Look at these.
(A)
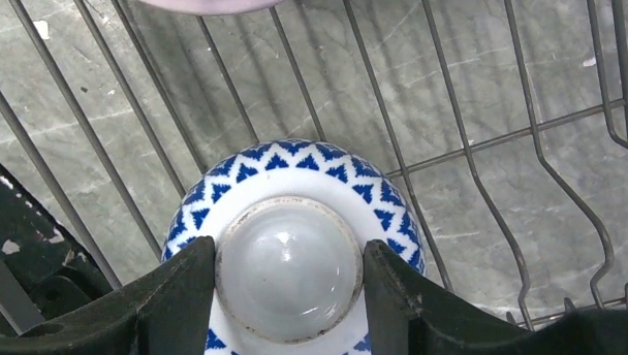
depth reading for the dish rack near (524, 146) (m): 0.227
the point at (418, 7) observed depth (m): 0.207
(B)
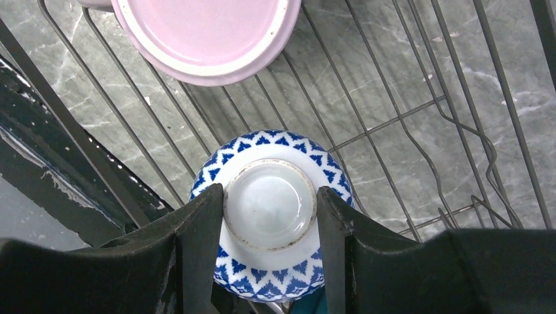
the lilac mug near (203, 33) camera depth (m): 0.151
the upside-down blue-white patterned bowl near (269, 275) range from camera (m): 0.147
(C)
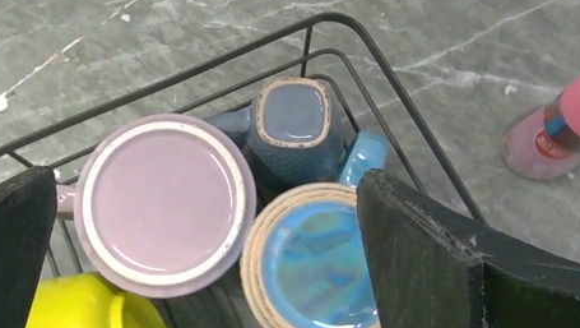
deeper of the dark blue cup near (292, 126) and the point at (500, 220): point at (500, 220)
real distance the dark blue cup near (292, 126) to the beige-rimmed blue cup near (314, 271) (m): 0.083
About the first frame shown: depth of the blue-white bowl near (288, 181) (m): 0.145
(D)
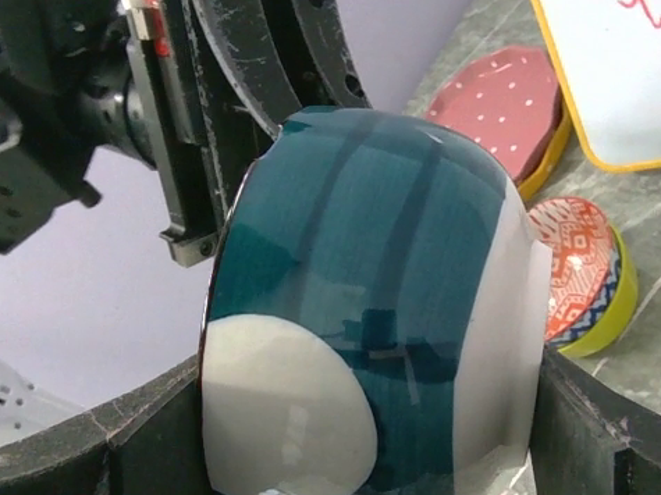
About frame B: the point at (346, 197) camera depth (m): 0.166
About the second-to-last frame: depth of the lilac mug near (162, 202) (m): 0.305
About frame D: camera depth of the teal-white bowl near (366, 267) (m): 0.112
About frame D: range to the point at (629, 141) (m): 0.429
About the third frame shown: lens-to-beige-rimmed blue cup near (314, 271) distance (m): 0.275
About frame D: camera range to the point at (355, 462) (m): 0.112
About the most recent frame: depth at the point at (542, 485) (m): 0.120
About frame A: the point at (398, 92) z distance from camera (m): 0.221
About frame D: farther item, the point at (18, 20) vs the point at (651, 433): point at (18, 20)
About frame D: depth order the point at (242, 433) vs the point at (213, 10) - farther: point at (213, 10)
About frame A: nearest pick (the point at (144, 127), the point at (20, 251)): point at (144, 127)
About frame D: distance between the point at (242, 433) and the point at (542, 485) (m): 0.063
